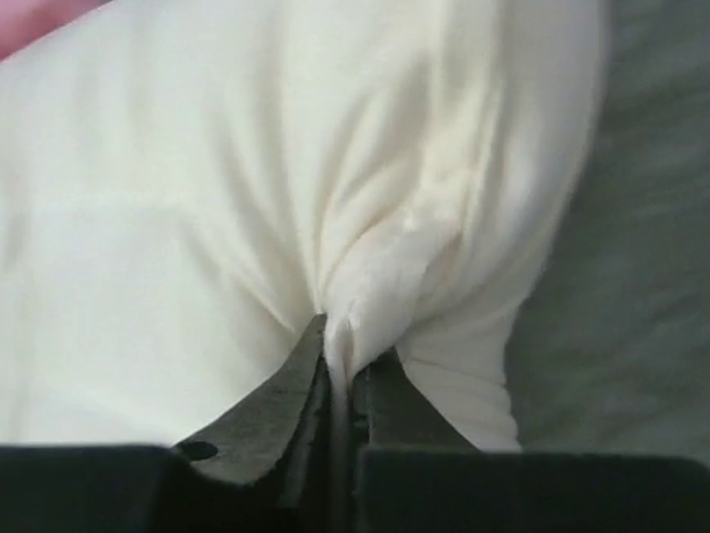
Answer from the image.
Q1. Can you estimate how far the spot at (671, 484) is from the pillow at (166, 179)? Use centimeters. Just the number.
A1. 21.9

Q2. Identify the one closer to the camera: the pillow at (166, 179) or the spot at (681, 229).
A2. spot at (681, 229)

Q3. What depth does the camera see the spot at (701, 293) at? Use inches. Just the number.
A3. 6.9

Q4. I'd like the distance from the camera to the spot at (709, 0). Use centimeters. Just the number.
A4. 17.2

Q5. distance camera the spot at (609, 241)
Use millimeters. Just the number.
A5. 190

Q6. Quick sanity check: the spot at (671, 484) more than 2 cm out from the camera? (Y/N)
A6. Y

